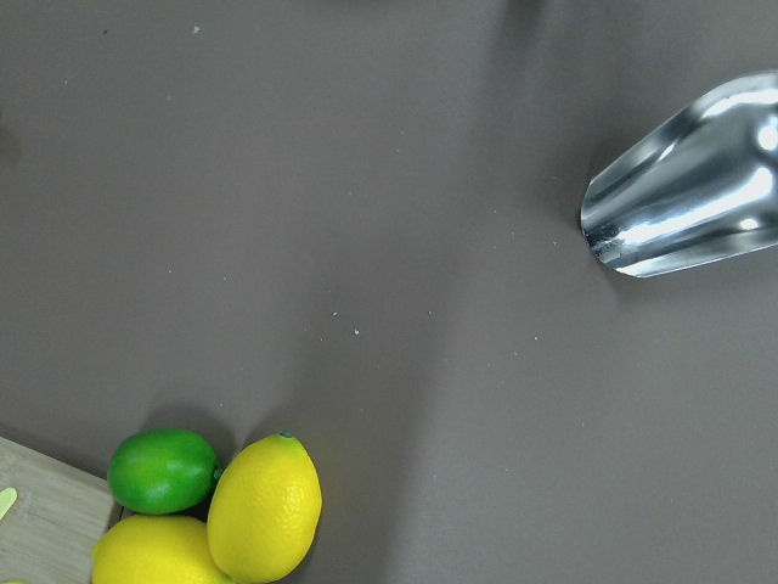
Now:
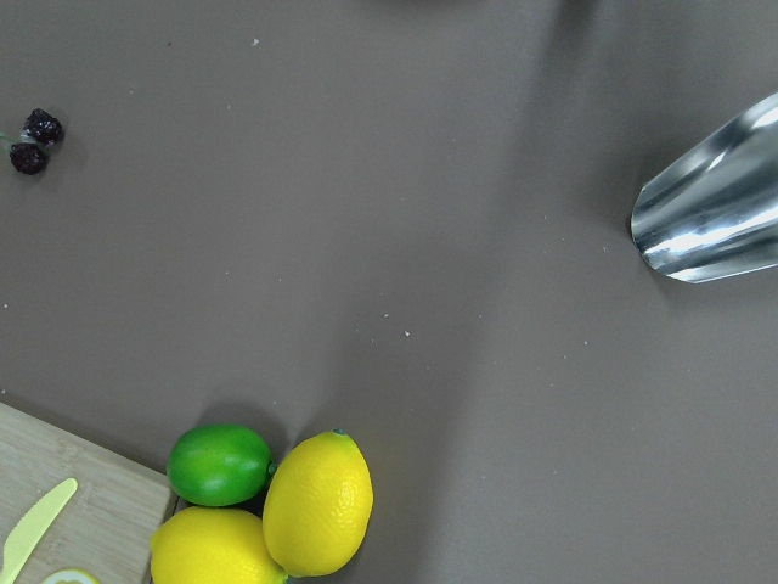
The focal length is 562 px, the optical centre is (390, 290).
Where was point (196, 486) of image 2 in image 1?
[137, 494]
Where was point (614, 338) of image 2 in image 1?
[565, 334]
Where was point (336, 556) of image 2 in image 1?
[281, 563]
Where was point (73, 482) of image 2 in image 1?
[13, 492]
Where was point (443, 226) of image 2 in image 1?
[392, 221]
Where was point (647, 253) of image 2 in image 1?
[597, 247]
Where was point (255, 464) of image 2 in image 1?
[199, 469]
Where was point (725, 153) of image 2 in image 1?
[675, 143]
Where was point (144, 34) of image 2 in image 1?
[79, 21]
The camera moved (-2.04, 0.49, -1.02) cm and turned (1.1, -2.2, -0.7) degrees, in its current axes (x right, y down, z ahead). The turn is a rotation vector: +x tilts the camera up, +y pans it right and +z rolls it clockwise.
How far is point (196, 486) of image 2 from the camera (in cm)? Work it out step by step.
Match in image 1: (137, 494)
Lens distortion: small
With the camera's turn undone = (137, 494) rotated by (-1.1, 2.2, 0.7) degrees = (158, 500)
Shift in x = 158 - 196 = -38 px
Pixels from centre = 158 - 390 = -232 px
Depth = (focal length * move right - pixels from centre * move ahead) / shift = (562 * (-2.04) - (-232) * (-1.02)) / (-38) = (-1146.48 - 236.64) / (-38) = -1383.12 / (-38) = 36.4 cm
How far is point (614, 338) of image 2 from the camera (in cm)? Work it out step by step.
Match in image 1: (565, 334)
Lens distortion: small
With the camera's turn undone = (565, 334) rotated by (-1.1, 2.2, 0.7) degrees = (589, 348)
Shift in x = 589 - 614 = -25 px
Pixels from centre = 589 - 390 = 199 px
Depth = (focal length * move right - pixels from centre * move ahead) / shift = (562 * (-2.04) - 199 * (-1.02)) / (-25) = (-1146.48 - (-202.98)) / (-25) = -943.5 / (-25) = 37.7 cm
